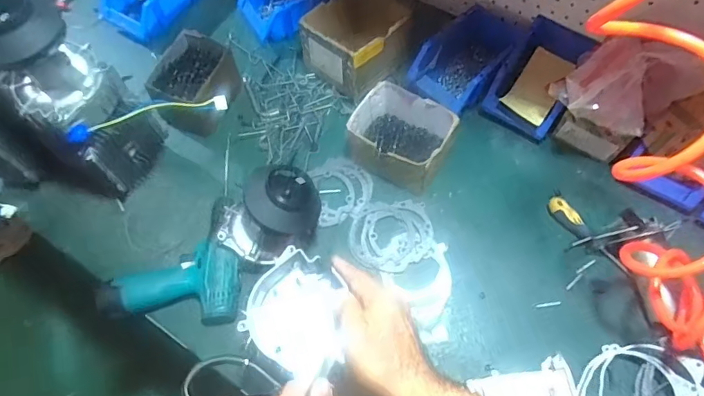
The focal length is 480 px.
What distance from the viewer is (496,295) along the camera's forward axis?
0.717 m

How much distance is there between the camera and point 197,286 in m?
0.696

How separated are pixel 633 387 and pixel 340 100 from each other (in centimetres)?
61.6

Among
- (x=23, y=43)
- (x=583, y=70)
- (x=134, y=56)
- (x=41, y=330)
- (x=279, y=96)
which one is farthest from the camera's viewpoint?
(x=41, y=330)

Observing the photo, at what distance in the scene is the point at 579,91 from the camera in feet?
2.184

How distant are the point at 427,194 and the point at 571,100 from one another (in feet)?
0.820

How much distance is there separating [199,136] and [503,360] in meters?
0.595

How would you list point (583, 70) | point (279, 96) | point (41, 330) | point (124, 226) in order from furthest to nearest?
point (41, 330)
point (279, 96)
point (124, 226)
point (583, 70)

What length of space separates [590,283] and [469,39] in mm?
456

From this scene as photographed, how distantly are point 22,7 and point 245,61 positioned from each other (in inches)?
15.72

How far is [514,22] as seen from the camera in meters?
0.862

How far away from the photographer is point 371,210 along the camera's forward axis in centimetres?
76.8

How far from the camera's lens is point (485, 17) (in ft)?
2.746

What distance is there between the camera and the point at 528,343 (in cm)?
68.6

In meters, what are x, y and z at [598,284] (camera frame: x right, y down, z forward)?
(0.357, 0.125, 0.700)

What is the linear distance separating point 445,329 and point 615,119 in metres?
0.378

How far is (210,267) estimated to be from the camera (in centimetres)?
69.8

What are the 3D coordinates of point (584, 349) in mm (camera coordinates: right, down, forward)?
(324, 212, 673)

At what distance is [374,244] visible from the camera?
743mm

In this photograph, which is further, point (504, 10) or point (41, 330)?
point (41, 330)

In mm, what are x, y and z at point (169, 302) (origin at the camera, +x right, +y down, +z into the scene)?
(-265, 152, 703)

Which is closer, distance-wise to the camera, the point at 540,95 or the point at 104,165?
the point at 104,165

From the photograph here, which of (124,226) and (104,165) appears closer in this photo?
(104,165)
